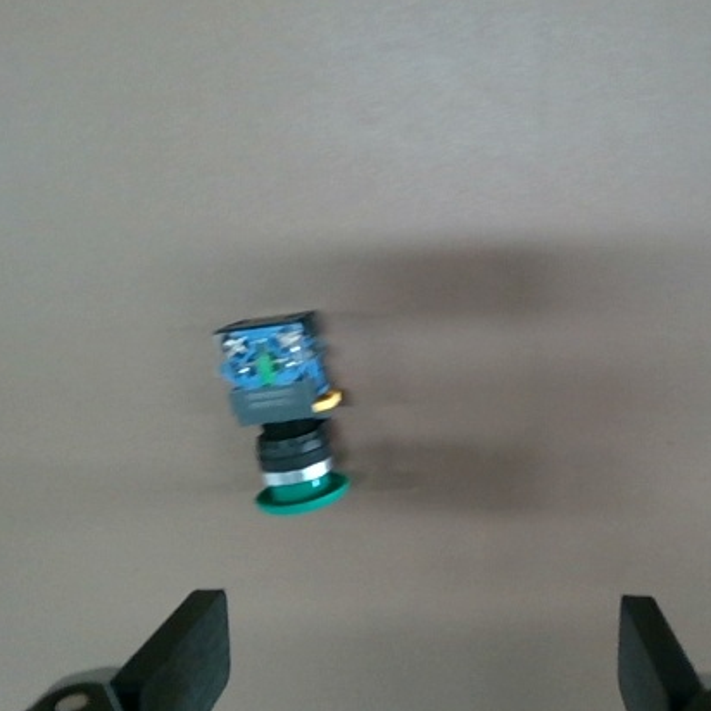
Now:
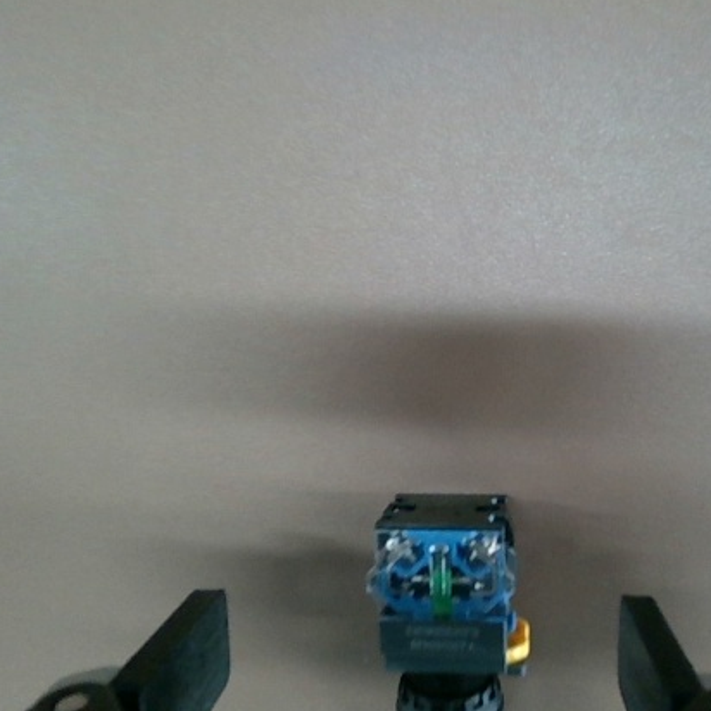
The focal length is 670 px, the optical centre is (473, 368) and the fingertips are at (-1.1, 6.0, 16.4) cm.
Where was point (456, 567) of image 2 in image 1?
[272, 352]
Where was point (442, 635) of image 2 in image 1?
[270, 397]
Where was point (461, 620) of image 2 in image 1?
[279, 385]
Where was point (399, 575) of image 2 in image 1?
[236, 363]
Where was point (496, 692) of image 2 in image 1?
[320, 434]
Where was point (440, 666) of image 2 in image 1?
[273, 417]
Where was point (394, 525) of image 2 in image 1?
[226, 329]
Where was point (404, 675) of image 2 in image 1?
[260, 434]
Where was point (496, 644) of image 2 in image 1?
[304, 398]
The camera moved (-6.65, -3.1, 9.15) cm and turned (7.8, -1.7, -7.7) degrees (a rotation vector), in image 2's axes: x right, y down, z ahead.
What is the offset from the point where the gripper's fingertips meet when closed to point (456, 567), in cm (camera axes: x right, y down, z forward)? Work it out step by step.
Match in image 1: (272, 352)
Lens distortion: small
With the camera's turn undone = (272, 352) rotated by (-7.8, 1.7, 7.7) degrees = (291, 418)
Disparity in x = 291 - 456 = -165 px
Pixels from centre = 291 - 473 = -182 px
Depth = (focal length · move right - pixels from centre · move ahead) / disparity = (670 · (-6.65) - (-182) · 9.15) / (-165) = (-4455.5 - (-1665.3)) / (-165) = -2790.2 / (-165) = 16.9 cm
Right of the camera = (x - centre x) · depth / focal length = (456 - 473) · 16.9 / 670 = -0.4 cm
Down from the camera = (y - centre y) · depth / focal length = (567 - 368) · 16.9 / 670 = 5.0 cm
From the fingertips = (right, down, depth) - fingertips = (-0.4, 5.0, 16.9) - (-1.1, 6.0, 16.4) = (0.7, -1.0, 0.5) cm
Between the fingers? maybe
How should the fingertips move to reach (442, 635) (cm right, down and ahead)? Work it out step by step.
Match in image 1: (270, 397)
Lens distortion: small
With the camera's turn undone = (270, 397) rotated by (-7.8, 1.7, 7.7) degrees = (281, 462)
Disparity in y = 462 - 635 = -173 px
Pixels from centre = 462 - 368 = 94 px
Depth = (focal length · move down - pixels from centre · move ahead) / disparity = (670 · (-3.1) - 94 · 9.15) / (-173) = (-2077 - 860.1) / (-173) = -2937.1 / (-173) = 17.0 cm
Right of the camera = (x - centre x) · depth / focal length = (442 - 473) · 17.0 / 670 = -0.8 cm
Down from the camera = (y - centre y) · depth / focal length = (635 - 368) · 17.0 / 670 = 6.8 cm
From the fingertips = (right, down, depth) - fingertips = (-0.8, 6.8, 17.0) - (-1.1, 6.0, 16.4) = (0.3, 0.8, 0.6) cm
Between the fingers? maybe
